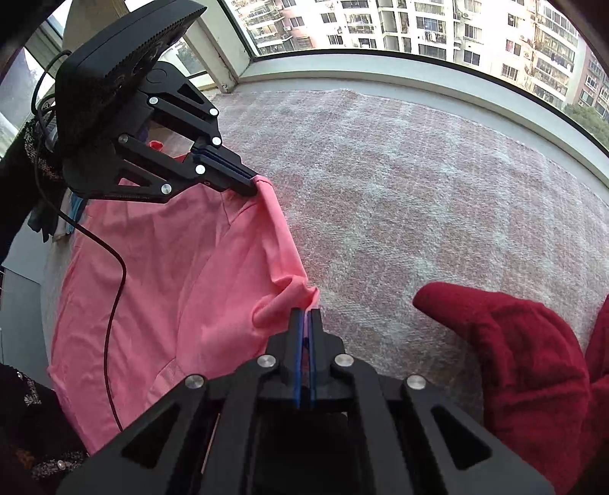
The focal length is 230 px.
Find how much deeper point (208,200) is than point (410,385) in this image.
(A) 265 mm
(B) 544 mm
(C) 129 mm
(D) 1115 mm
C
Find how much deeper point (115,258) is than point (174,288) in this image.
27 mm.
Find how much deeper point (268,168) is than point (321,350) in this image.
(A) 66 mm
(B) 108 mm
B
